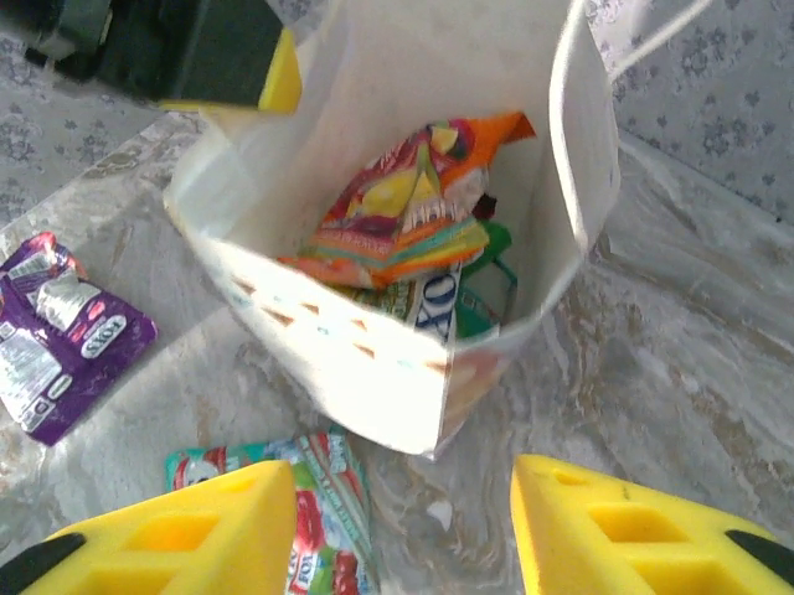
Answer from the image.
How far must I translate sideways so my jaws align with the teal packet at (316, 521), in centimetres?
5.9 centimetres left.

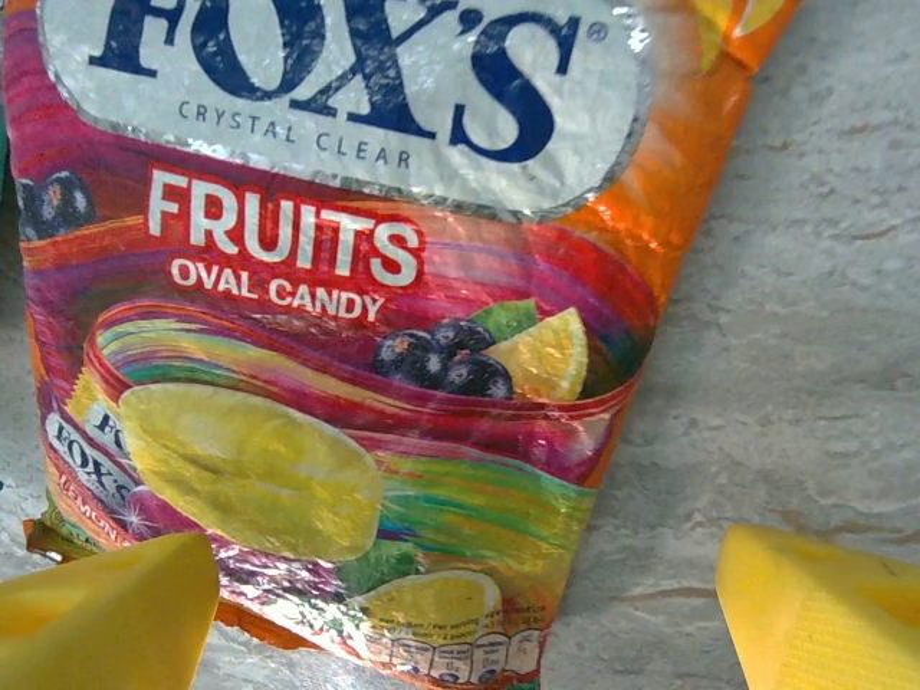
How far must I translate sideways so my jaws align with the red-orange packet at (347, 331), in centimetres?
1.9 centimetres left.

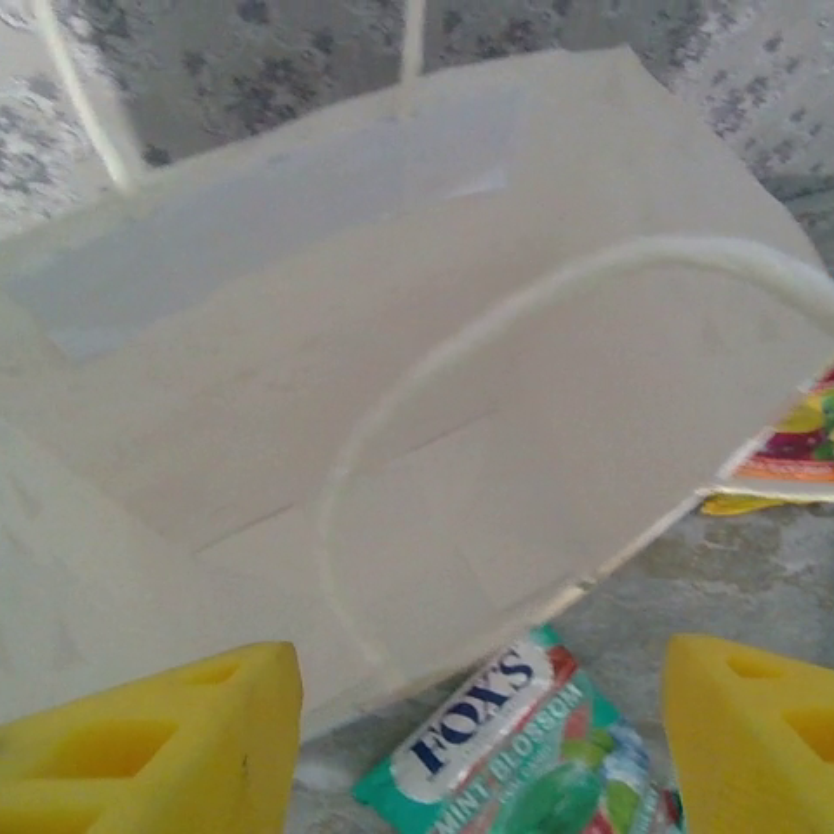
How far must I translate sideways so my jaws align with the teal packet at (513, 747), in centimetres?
1.9 centimetres right.

